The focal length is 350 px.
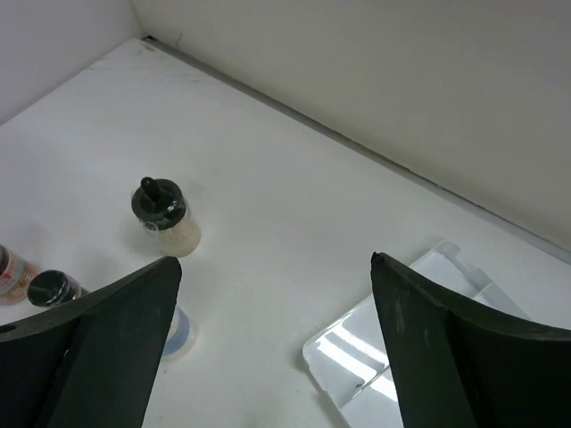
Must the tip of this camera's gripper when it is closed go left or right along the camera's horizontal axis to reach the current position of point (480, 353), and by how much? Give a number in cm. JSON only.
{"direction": "right", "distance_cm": 4.1}

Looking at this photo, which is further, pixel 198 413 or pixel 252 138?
pixel 252 138

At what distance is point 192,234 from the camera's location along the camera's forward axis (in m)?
0.480

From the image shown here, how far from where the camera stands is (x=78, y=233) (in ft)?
1.693

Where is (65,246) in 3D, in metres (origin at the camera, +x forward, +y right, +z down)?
(0.505, -0.321, 0.043)

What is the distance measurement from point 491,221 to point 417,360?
53.8cm

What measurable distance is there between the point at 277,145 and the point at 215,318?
0.994 feet

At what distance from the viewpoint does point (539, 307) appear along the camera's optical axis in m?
0.482

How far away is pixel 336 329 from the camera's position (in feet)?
1.492

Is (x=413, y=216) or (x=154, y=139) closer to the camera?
(x=413, y=216)

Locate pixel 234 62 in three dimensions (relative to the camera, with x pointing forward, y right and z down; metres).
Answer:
(0.653, -0.099, -0.286)

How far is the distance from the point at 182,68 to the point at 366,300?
56.1cm

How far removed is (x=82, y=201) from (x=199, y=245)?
203mm

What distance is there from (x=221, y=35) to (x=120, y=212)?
13.90 inches

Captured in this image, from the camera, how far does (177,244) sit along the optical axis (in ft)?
1.542

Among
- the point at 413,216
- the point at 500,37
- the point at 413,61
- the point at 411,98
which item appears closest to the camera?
the point at 500,37

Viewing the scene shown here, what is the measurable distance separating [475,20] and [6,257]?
0.608 meters

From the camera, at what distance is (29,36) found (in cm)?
59.0

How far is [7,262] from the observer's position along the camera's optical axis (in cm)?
42.1

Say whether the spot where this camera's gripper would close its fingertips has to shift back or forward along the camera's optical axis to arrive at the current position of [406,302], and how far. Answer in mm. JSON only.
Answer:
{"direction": "back", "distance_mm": 43}

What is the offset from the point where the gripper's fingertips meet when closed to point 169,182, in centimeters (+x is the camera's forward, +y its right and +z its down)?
(28.5, -14.0, -6.1)

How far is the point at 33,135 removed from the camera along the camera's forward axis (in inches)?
23.76

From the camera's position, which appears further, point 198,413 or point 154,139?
point 154,139

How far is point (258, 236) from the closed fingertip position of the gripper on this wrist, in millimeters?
375

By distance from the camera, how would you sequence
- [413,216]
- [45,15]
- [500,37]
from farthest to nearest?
1. [45,15]
2. [413,216]
3. [500,37]

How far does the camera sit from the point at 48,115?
2.054 ft

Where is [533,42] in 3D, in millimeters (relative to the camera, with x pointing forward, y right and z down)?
(366, 259, -183)
